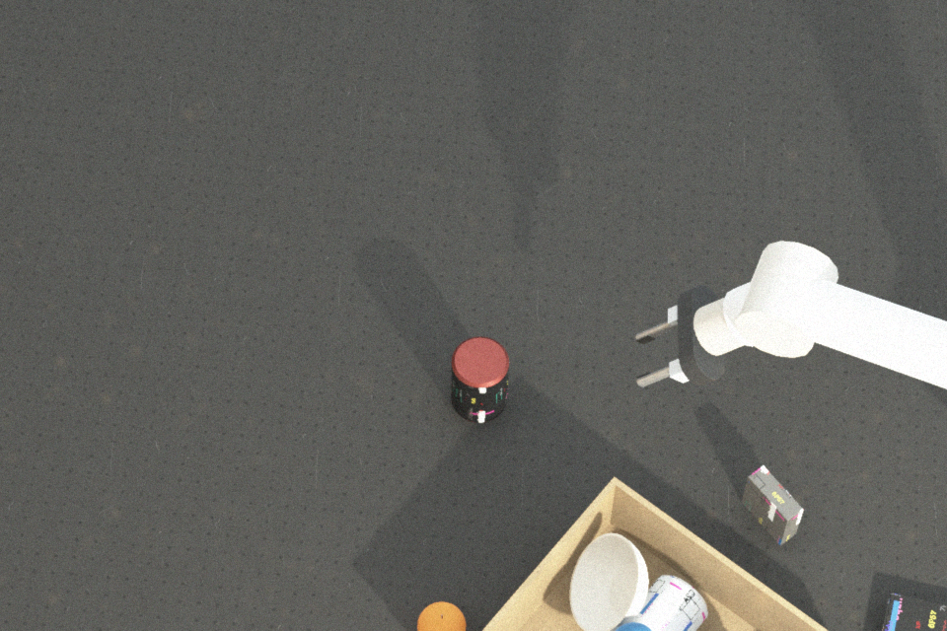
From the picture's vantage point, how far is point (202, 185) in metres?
3.606

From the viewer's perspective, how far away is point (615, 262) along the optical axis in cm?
355.7

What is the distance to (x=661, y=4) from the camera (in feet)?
12.336

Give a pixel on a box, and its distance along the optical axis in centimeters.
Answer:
(771, 505), 330.7 centimeters

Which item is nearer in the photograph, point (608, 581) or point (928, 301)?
point (608, 581)

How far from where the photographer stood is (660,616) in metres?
3.228

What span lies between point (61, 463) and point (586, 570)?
0.697 m

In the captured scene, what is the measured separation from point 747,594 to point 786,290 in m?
0.397

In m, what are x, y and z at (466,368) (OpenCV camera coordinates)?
(-0.009, 0.067, 3.354)

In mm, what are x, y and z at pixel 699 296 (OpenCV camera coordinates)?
(281, -24, 3253)

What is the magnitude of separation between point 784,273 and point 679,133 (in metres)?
0.576

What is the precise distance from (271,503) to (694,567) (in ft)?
1.806

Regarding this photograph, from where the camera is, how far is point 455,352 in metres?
3.367

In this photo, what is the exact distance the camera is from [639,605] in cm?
320.2

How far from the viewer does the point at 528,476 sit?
340.4 cm

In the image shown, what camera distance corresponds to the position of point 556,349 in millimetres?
3493

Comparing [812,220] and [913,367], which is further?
[812,220]
